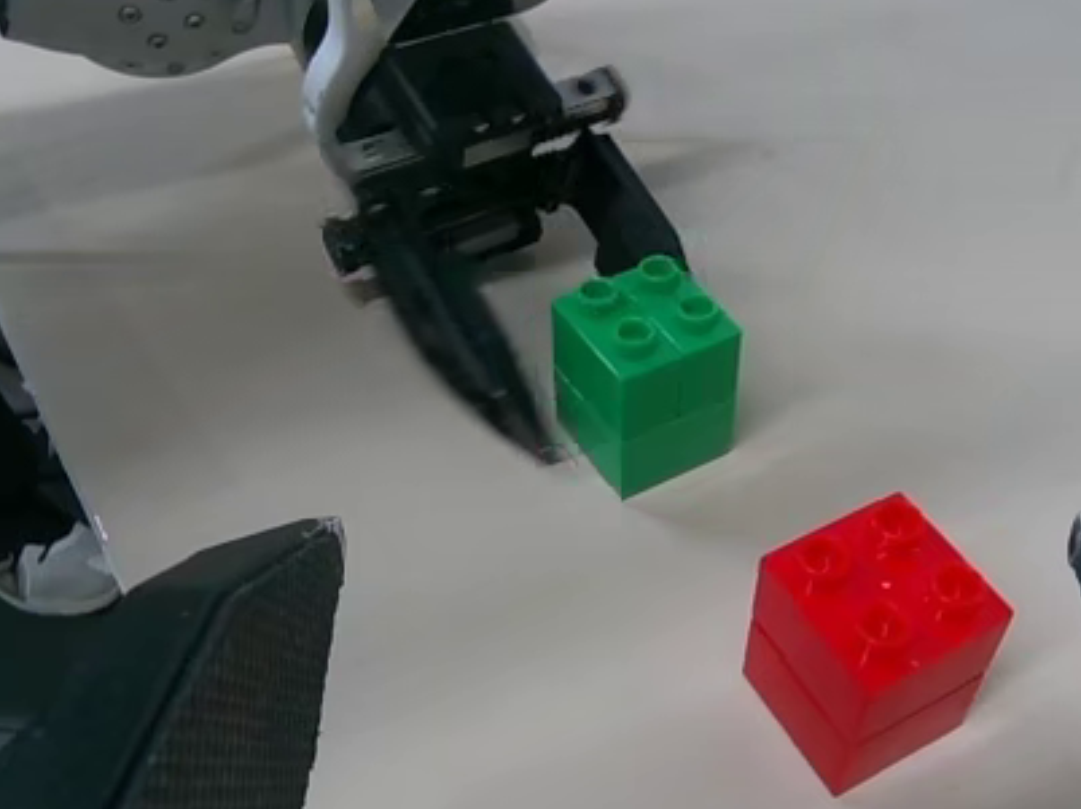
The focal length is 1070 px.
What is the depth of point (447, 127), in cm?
24.3
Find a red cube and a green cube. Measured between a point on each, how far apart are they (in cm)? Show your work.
Red cube: at (880, 635), depth ≈ 17.0 cm
Green cube: at (649, 377), depth ≈ 22.0 cm
Offset across the image ≈ 5.7 cm
Depth offset = 22.0 − 17.0 = 5.0 cm
Straight-line distance = √(offset across the image² + depth offset²) = √(5.7² + 5.0²) = 7.6 cm
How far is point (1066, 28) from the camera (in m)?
0.381
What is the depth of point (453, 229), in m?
0.277
